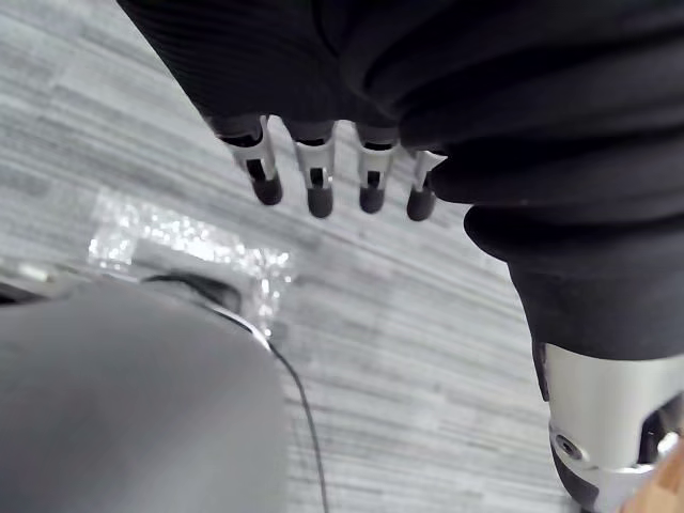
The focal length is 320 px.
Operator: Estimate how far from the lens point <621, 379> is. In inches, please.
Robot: about 2.6 inches
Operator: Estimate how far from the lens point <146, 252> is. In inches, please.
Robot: about 20.7 inches
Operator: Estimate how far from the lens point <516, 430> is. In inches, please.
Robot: about 30.1 inches
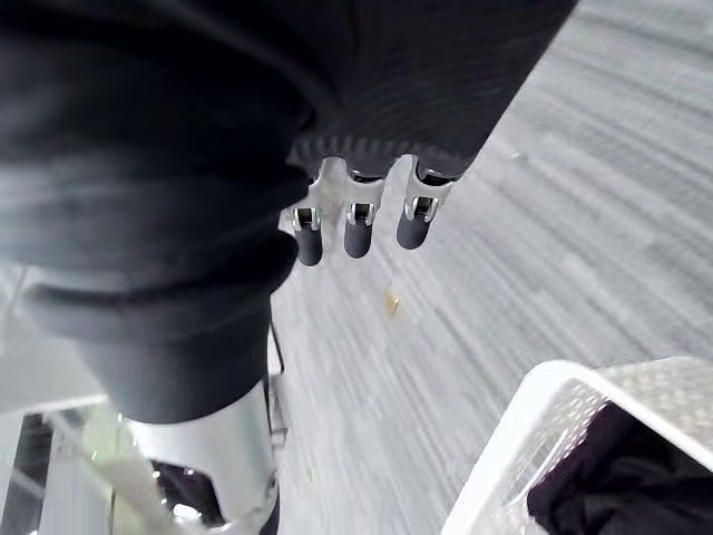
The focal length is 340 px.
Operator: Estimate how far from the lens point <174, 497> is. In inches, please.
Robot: about 2.6 inches
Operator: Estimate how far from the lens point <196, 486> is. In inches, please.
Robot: about 2.6 inches
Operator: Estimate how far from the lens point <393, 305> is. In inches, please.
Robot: about 55.4 inches
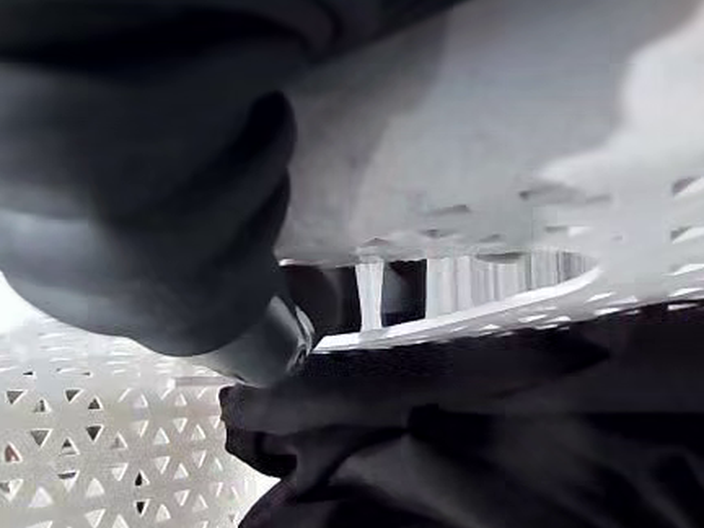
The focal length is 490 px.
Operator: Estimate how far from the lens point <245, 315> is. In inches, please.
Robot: about 3.3 inches
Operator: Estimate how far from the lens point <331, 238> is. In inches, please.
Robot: about 3.8 inches
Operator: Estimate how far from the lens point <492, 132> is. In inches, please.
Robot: about 2.6 inches
